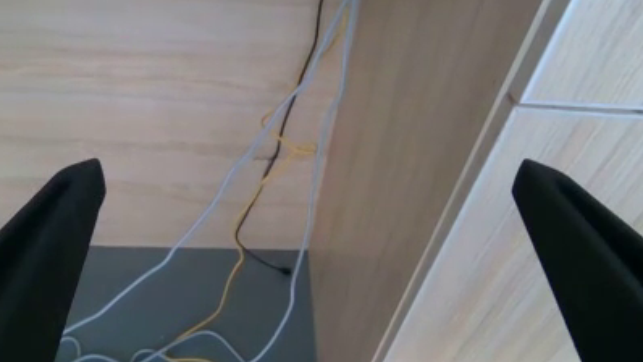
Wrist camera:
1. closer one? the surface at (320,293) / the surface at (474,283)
surface at (474,283)
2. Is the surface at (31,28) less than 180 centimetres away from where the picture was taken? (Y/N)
Y
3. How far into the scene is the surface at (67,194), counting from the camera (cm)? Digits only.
10.1
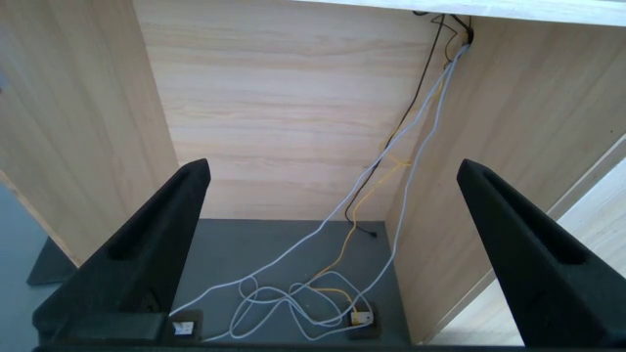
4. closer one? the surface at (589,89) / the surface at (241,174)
surface at (589,89)
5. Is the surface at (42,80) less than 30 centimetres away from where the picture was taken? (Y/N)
N
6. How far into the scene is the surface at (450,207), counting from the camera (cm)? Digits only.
80.6
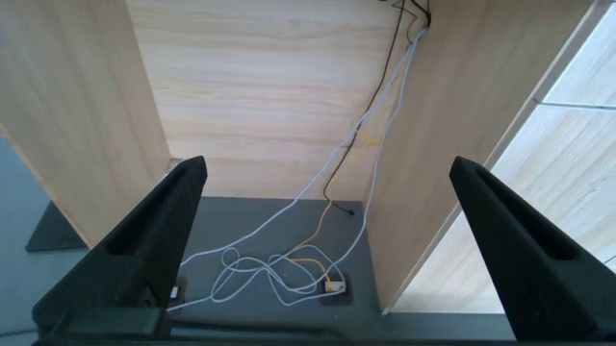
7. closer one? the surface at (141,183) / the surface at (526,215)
surface at (526,215)
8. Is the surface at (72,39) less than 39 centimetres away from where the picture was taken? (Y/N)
N
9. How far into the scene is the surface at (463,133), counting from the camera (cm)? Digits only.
62.8
